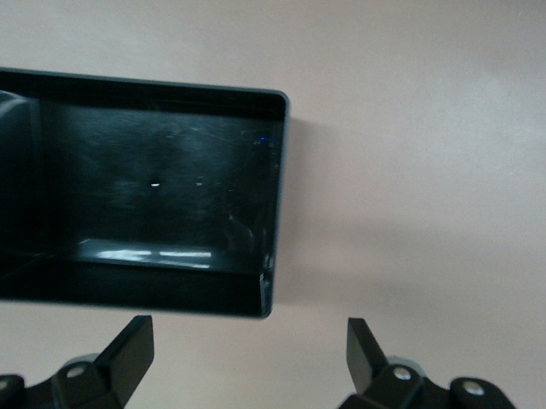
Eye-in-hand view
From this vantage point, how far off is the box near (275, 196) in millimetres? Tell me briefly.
Maybe 428mm.
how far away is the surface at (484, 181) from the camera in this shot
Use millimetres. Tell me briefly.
About 431mm from the camera.
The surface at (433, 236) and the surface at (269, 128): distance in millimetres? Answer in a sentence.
The distance is about 264mm.
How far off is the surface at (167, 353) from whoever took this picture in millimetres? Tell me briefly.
Around 476mm.
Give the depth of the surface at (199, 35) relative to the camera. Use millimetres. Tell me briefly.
392mm, roughly.
